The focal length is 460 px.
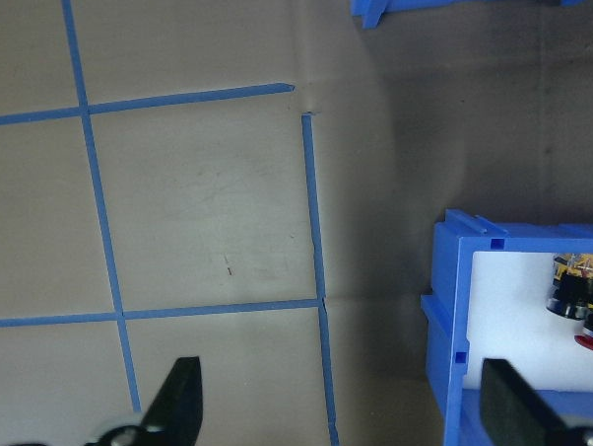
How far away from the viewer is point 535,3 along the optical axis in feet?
1.438

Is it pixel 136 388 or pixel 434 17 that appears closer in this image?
pixel 434 17

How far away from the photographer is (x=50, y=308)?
21.46 inches

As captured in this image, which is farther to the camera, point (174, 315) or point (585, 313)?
point (174, 315)

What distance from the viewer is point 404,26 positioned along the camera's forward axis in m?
0.453

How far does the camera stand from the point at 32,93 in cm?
49.6

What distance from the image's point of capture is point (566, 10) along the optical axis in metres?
0.437

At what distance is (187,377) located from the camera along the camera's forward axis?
0.419ft

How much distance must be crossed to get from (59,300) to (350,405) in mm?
366

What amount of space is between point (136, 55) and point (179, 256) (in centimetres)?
22.0

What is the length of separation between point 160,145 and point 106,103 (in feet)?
0.238

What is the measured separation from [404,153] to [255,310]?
0.240 meters

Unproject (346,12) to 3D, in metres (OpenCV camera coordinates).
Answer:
(0.050, -0.210, 0.455)

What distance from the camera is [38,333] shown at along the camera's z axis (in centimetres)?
55.3

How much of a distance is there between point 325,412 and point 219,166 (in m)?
0.314

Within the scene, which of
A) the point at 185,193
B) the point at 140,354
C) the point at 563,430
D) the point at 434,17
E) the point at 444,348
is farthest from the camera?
the point at 140,354

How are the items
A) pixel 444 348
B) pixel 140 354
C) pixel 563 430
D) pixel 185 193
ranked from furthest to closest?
1. pixel 140 354
2. pixel 185 193
3. pixel 444 348
4. pixel 563 430

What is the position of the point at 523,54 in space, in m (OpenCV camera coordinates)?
(0.223, -0.165, 0.448)

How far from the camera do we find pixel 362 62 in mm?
462

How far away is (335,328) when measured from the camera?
1.706 feet

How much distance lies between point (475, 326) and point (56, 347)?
0.489m

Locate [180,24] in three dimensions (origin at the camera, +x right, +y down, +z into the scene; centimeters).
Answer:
(-12.0, -20.5, 47.0)
